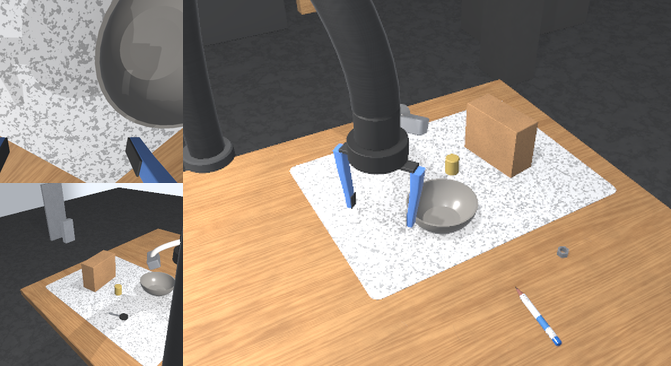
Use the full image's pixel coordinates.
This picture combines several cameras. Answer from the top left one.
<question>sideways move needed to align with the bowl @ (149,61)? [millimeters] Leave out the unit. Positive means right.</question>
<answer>+71</answer>
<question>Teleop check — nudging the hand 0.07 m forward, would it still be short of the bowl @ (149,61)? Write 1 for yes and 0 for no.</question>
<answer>0</answer>
